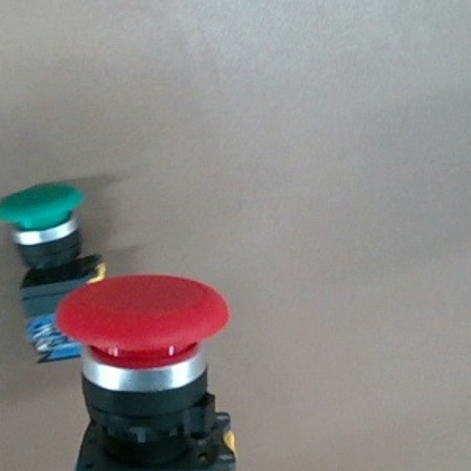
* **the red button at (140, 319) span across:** 4.0 centimeters
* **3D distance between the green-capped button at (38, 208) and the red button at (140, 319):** 14.1 centimeters
